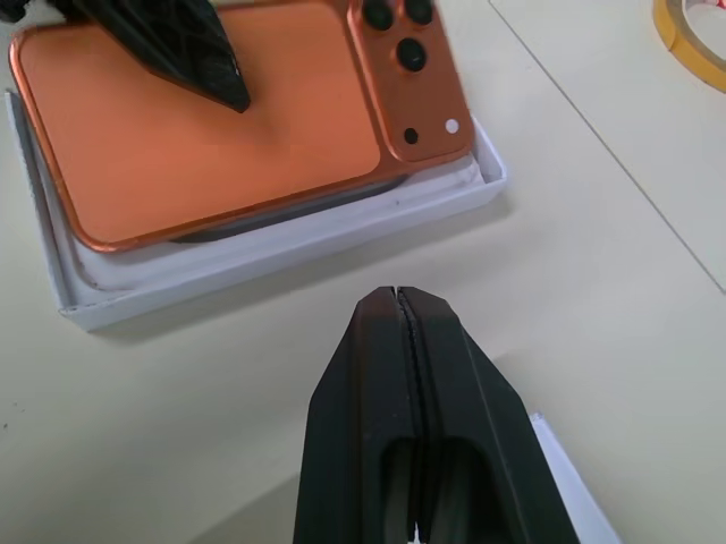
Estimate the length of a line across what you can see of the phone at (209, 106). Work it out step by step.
Actual size ≈ 15.8 cm
Edge pixels: (40, 148), (448, 49)
Size in the image = sqrt((448 - 40)^2 + (148 - 49)^2) = 420 px
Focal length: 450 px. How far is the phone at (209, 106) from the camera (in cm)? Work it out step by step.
Distance from the camera = focal length * actual size / size in the image = 450 * 15.8 / 420 = 16.9 cm
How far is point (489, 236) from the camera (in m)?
0.213
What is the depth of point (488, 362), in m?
0.072
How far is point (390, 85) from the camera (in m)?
0.180
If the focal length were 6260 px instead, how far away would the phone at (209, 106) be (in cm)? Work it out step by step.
Distance from the camera = focal length * actual size / size in the image = 6260 * 15.8 / 420 = 235.5 cm
